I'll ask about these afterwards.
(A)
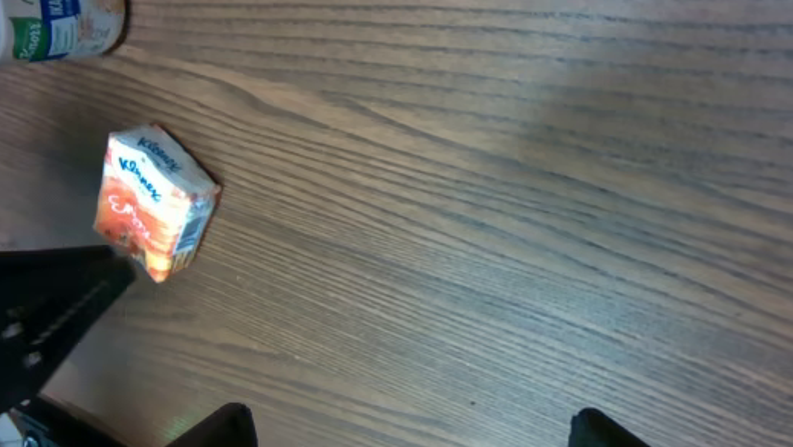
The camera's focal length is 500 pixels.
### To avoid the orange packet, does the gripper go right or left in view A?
Right.

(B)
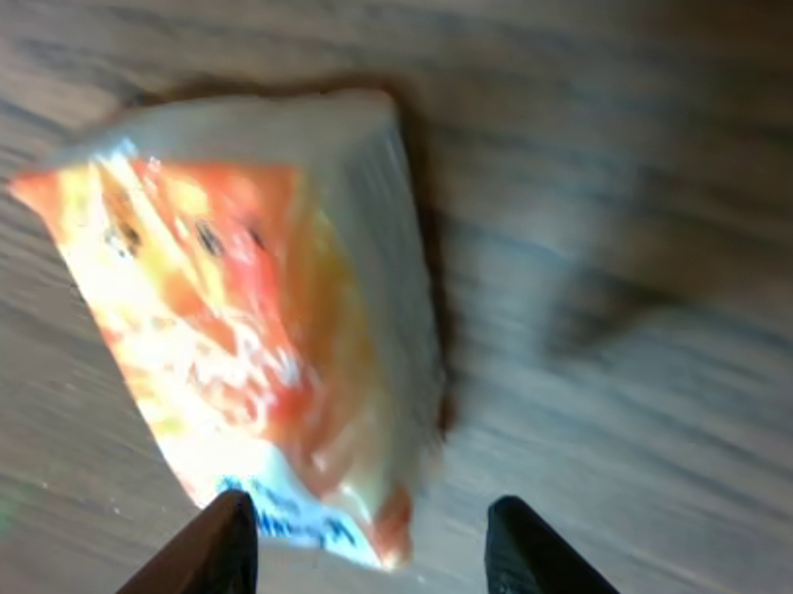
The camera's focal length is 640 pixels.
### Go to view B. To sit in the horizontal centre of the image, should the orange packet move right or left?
Right.

